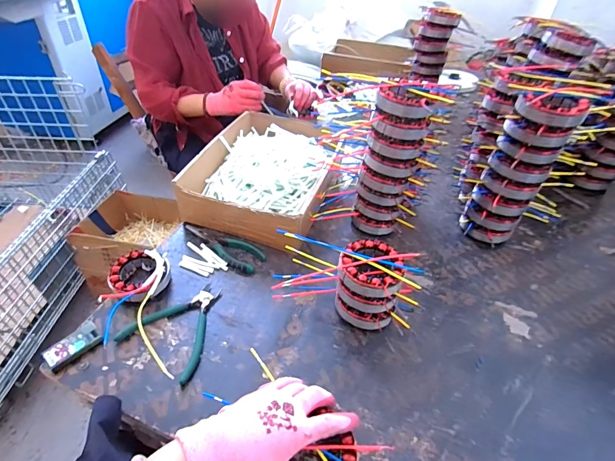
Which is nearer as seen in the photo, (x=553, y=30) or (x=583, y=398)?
(x=583, y=398)

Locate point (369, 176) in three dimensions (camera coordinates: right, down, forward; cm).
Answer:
(9.9, -9.0, 60.0)

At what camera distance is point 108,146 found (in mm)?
1929

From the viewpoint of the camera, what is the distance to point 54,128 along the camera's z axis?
3.680 feet

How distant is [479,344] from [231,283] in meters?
0.37

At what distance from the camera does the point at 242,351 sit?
47.3 centimetres

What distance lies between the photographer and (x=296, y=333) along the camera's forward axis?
50.3cm

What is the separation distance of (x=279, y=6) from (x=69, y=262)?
1.58 m

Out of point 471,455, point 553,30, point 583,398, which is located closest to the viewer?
point 471,455

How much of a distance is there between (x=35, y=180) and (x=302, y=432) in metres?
1.64

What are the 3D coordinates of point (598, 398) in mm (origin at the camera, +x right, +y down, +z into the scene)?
(366, 213, 481)

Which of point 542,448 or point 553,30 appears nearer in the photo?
point 542,448

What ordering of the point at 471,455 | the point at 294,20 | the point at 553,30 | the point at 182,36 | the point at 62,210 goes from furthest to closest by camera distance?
the point at 294,20
the point at 62,210
the point at 182,36
the point at 553,30
the point at 471,455

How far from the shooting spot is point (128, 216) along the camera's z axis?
121.7 centimetres

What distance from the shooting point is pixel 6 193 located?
4.371 ft

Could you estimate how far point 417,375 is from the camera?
47.1 centimetres

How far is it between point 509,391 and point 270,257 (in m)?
0.38

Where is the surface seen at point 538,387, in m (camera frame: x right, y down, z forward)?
(0.292, 0.202, 0.479)

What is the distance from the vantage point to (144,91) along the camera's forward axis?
92.5cm

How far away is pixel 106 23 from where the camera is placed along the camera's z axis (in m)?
1.69

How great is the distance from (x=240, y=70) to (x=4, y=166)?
99.4cm

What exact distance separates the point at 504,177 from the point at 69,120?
4.033ft

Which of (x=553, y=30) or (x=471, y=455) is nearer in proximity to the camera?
(x=471, y=455)
